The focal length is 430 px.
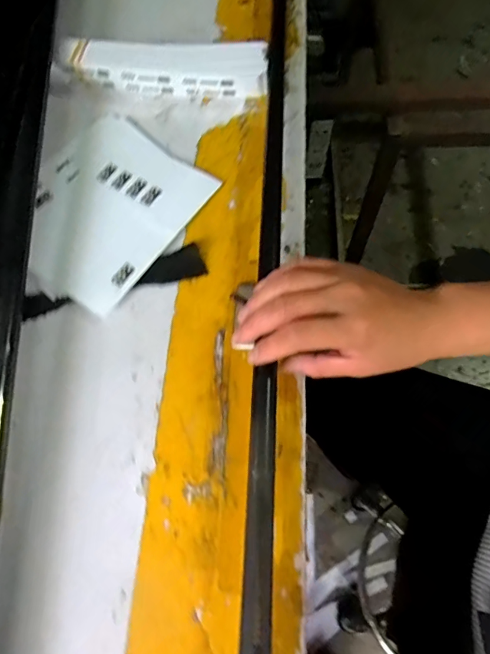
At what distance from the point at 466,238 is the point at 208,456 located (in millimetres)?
1078

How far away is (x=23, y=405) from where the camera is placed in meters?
0.339

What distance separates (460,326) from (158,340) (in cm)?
22.5

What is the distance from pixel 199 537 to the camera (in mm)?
295

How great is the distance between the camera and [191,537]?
29.5 centimetres

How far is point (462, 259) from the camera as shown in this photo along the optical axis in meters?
1.081

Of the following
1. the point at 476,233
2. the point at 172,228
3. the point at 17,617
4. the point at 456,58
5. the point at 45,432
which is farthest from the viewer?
the point at 456,58

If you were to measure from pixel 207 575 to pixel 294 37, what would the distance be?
0.515 meters

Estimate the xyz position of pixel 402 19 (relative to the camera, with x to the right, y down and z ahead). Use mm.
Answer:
(505, -984, 1392)

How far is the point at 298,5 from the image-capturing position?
0.489 meters

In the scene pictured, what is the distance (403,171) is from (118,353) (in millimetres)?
1115

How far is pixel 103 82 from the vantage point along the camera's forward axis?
450mm

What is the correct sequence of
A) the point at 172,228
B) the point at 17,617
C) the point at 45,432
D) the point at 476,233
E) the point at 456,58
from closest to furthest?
1. the point at 17,617
2. the point at 45,432
3. the point at 172,228
4. the point at 476,233
5. the point at 456,58

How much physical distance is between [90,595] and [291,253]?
0.291 m

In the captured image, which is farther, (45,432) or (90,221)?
(90,221)

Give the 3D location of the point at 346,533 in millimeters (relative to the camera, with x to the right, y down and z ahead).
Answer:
(224, 455, 958)

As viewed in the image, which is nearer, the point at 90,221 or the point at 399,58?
the point at 90,221

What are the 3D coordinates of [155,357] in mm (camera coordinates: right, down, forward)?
(-72, 24, 348)

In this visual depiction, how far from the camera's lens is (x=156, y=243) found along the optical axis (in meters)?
0.384

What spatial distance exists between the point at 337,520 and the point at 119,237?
0.834 metres

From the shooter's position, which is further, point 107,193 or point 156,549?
point 107,193

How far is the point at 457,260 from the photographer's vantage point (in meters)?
1.082

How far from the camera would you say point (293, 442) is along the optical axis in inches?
12.40
